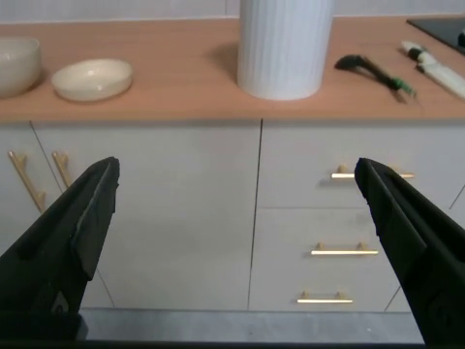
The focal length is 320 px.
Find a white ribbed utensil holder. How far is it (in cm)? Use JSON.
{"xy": [285, 24], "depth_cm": 42.8}
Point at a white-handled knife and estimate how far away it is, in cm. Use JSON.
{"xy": [440, 73], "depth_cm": 55.7}
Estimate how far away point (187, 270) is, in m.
0.82
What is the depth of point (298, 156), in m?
0.55
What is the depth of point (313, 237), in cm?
70.5
